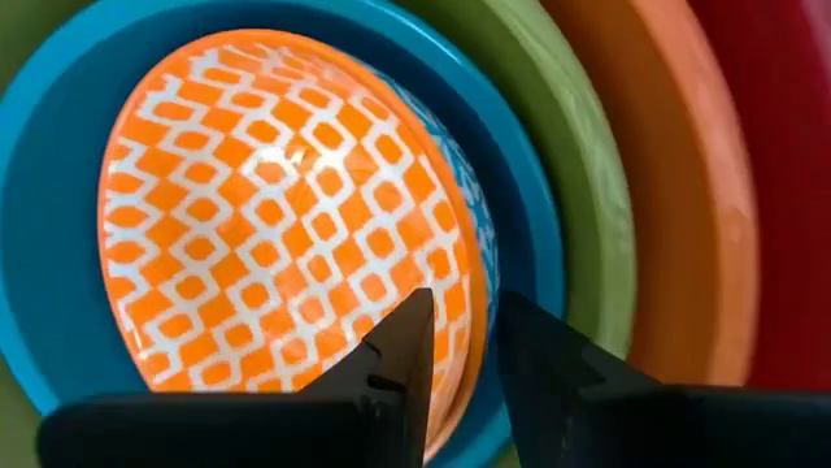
camera to the blue bowl at pixel (78,78) distance pls
(Unit: cm) Just the number. 12.8
From the wrist cam's point of view, where is the blue bowl at pixel (78,78) relative to the gripper's aim, horizontally and vertically, in cm? 11.4 to the left, 5.6 up
